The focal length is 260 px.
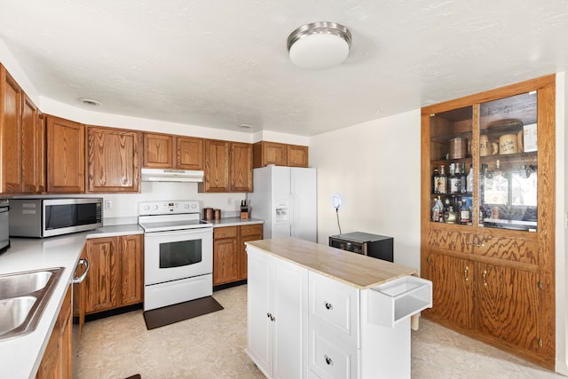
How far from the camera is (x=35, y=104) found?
231cm

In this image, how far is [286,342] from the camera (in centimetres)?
174

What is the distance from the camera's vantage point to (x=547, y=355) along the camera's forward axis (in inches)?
82.5

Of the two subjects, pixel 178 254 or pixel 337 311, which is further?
pixel 178 254

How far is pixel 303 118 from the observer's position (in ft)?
11.2

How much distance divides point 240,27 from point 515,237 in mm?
2750

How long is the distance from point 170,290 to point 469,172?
3574mm

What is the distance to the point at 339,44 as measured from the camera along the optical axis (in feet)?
4.95

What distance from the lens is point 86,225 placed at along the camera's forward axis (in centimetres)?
289

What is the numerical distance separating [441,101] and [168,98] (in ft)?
9.32

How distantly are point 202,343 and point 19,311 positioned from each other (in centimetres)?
153

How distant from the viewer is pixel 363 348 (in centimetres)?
129

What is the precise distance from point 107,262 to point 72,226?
514mm

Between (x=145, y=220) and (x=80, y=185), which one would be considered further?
(x=145, y=220)

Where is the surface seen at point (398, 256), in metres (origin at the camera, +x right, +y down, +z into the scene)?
(1.38, 0.81, 3.14)

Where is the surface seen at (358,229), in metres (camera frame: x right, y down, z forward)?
(1.03, 0.56, 3.64)

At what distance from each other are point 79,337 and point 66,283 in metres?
1.18

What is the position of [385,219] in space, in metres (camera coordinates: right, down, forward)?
(1.28, 0.38, 3.30)

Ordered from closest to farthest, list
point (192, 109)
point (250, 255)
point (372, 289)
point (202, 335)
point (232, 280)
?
point (372, 289)
point (250, 255)
point (202, 335)
point (192, 109)
point (232, 280)

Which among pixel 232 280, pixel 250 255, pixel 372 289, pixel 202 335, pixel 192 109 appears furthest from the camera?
pixel 232 280

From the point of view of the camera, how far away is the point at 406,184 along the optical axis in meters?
3.08

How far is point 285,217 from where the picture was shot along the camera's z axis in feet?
13.1

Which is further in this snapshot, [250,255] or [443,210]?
[443,210]
